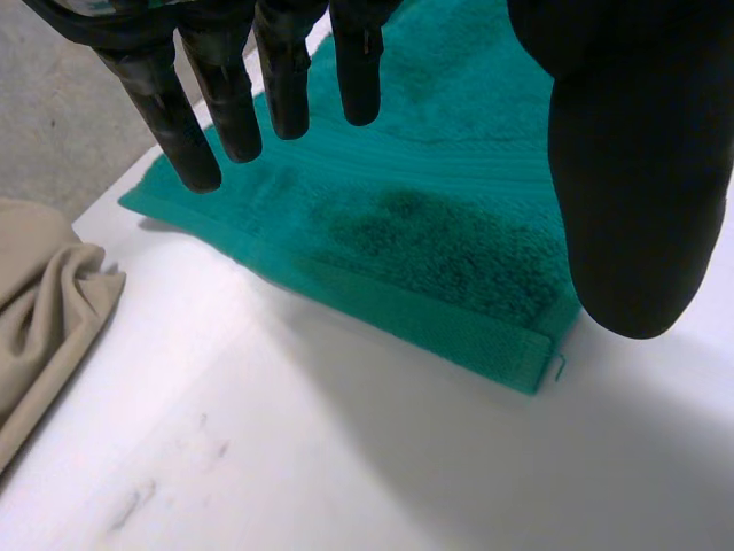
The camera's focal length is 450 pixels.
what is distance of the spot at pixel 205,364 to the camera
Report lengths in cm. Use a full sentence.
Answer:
The distance from the camera to the spot at pixel 205,364 is 22.3 cm.
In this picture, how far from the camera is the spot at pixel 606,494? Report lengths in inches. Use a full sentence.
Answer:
The z-distance from the camera to the spot at pixel 606,494 is 4.4 in.
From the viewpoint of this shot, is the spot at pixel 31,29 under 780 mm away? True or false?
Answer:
True.
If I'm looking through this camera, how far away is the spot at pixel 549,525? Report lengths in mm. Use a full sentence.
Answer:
Measured from the camera, the spot at pixel 549,525 is 113 mm away.
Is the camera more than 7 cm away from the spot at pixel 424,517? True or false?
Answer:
True.
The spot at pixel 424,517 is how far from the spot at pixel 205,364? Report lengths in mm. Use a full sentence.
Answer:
distance from the spot at pixel 205,364 to the spot at pixel 424,517 is roughly 139 mm
